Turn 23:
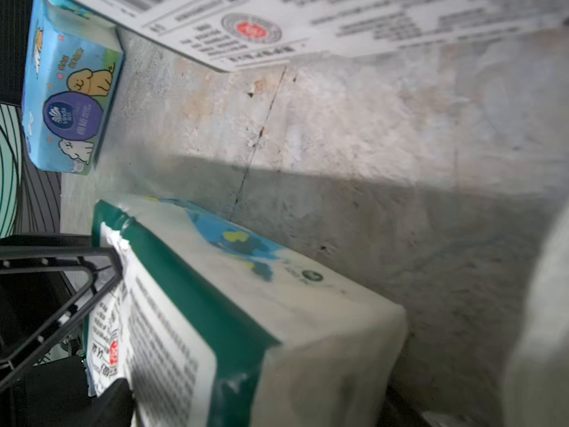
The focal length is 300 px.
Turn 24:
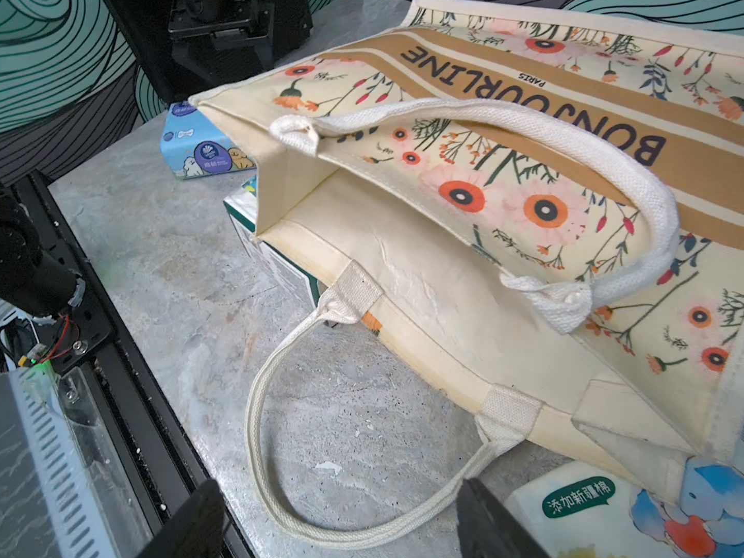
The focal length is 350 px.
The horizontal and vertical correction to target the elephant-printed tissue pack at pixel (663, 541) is 19.0 cm right and 11.9 cm down.
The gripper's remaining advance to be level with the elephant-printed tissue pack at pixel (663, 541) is 6.0 cm.
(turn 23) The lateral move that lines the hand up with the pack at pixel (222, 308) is 0.5 cm left.
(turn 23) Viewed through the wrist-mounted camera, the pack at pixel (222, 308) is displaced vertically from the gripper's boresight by 3.8 cm up.
